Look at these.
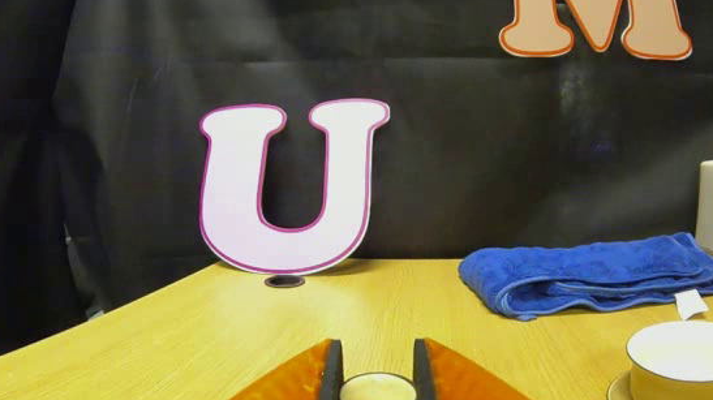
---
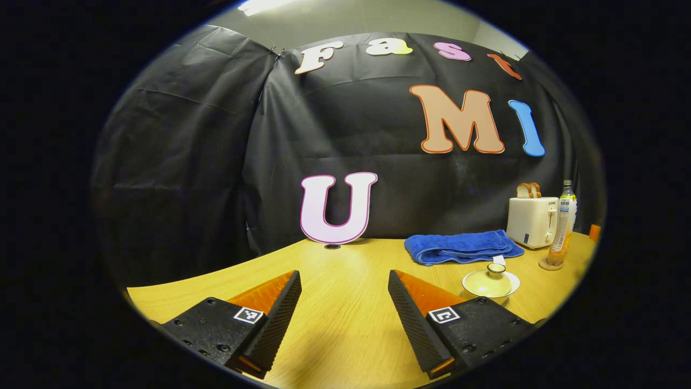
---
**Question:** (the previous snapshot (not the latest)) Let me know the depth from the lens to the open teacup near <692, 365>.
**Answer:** 17.0 centimeters

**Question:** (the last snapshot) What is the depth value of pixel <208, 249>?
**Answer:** 58.8 centimeters

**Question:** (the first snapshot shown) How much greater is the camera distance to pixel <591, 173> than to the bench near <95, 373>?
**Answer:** 35.0 centimeters

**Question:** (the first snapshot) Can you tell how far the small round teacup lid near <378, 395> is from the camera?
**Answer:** 11.8 centimeters

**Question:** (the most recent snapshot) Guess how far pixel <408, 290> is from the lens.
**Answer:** 10.0 centimeters

